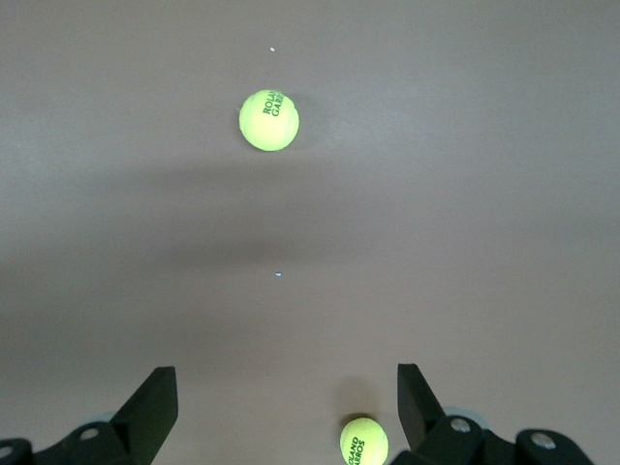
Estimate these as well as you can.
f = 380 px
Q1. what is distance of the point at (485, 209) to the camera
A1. 496mm.

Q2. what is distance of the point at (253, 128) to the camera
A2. 419mm.

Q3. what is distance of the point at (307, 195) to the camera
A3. 489mm.

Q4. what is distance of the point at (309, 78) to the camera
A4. 457mm.

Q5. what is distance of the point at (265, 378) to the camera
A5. 547mm.

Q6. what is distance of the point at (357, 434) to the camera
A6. 520mm.

